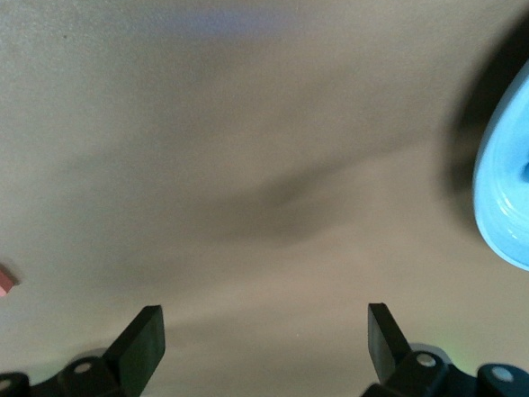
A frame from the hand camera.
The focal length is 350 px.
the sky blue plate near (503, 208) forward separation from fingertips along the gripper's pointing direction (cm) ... 4
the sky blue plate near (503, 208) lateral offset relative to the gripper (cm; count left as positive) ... -13
